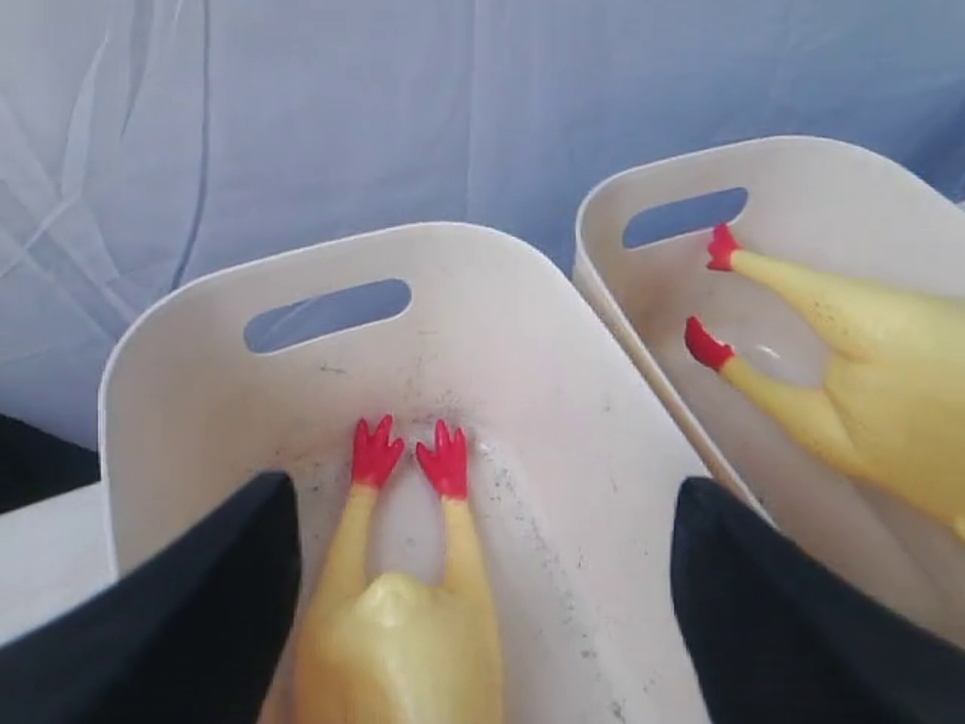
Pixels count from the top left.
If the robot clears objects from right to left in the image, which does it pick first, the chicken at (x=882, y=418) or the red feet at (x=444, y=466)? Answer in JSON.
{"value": "the chicken"}
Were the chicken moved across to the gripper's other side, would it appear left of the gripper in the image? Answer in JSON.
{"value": "yes"}
